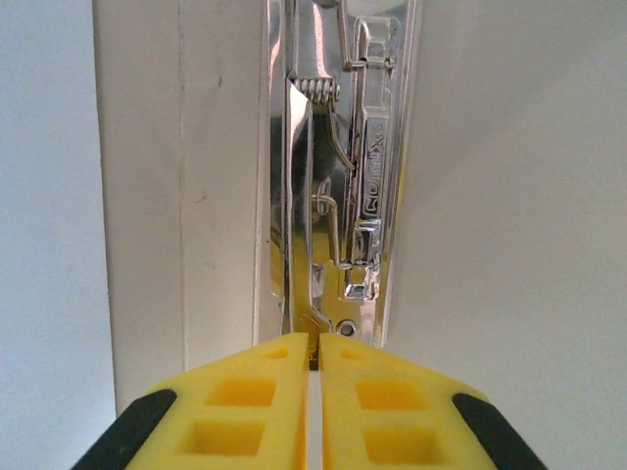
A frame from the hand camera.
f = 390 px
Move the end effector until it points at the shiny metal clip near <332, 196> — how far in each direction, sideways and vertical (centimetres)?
right: 0.4; up: 3.6

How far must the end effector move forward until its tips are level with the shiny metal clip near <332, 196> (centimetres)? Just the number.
1.3

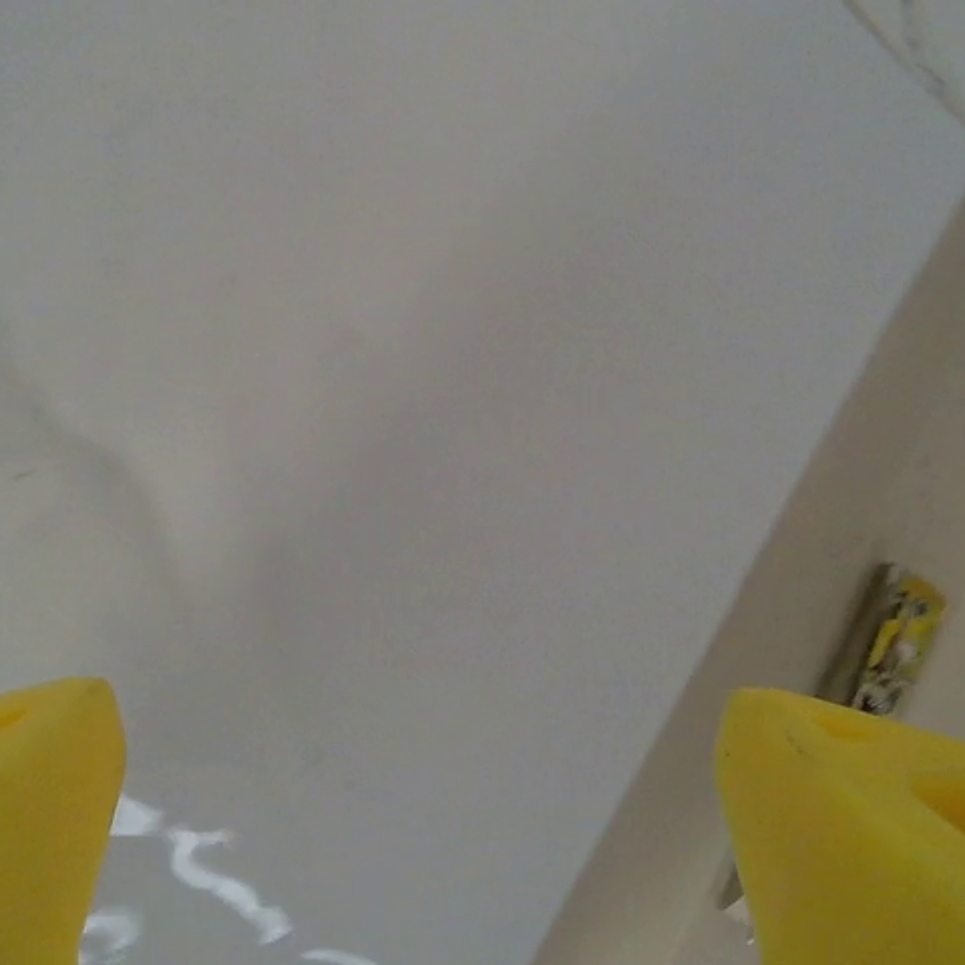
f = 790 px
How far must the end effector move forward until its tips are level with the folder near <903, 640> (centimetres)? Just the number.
9.5

